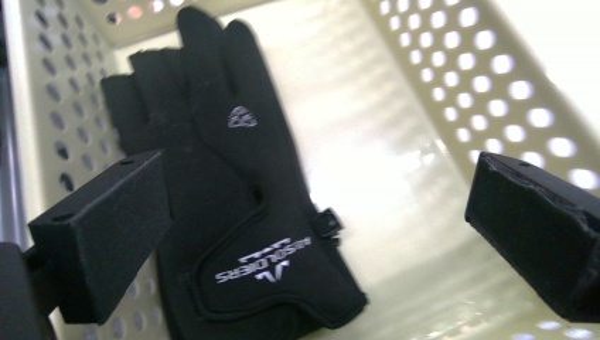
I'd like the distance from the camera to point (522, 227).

~68 millimetres

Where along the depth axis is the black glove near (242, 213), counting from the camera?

~156 millimetres

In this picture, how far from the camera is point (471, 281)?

~175 millimetres

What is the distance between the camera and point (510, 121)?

~160 millimetres

